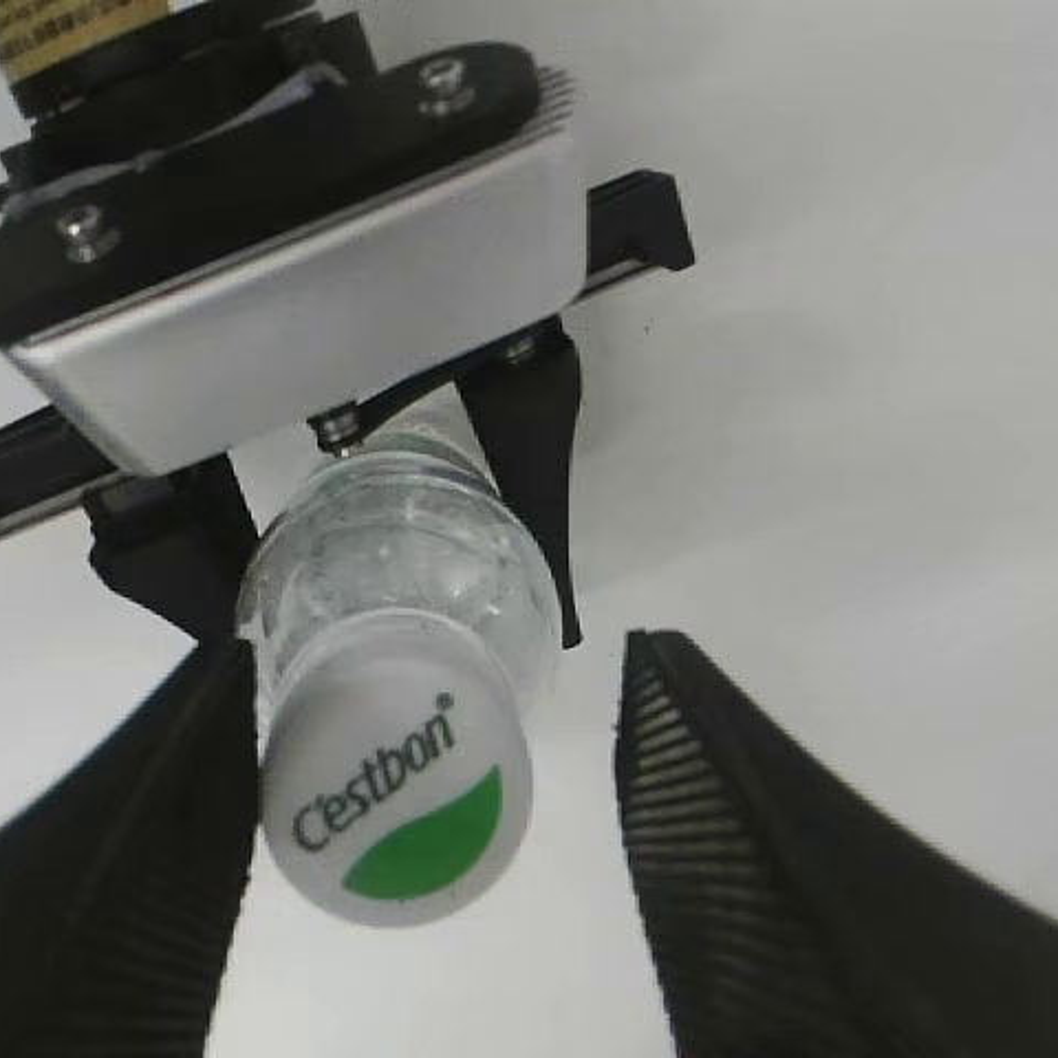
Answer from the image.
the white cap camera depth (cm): 11.5
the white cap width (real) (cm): 2.8
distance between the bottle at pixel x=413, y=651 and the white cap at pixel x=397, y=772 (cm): 1.3
